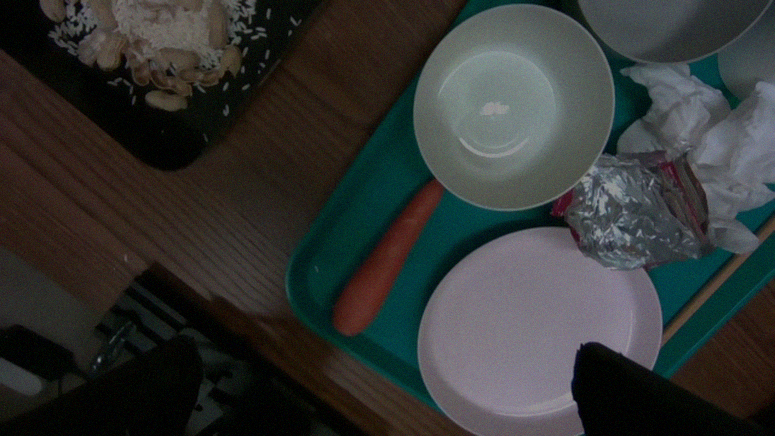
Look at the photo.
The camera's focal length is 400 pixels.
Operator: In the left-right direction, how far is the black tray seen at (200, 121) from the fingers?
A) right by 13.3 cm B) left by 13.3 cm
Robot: B) left by 13.3 cm
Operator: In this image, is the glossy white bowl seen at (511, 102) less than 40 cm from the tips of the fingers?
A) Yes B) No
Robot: A) Yes
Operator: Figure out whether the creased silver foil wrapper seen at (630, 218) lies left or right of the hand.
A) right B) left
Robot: A) right
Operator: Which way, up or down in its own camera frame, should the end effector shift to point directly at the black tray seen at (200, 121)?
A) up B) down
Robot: A) up
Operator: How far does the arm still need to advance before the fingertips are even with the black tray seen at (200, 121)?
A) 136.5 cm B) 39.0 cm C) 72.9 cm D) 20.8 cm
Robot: D) 20.8 cm
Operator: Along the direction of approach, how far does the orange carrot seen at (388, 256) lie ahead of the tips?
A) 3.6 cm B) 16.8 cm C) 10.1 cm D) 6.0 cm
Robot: B) 16.8 cm
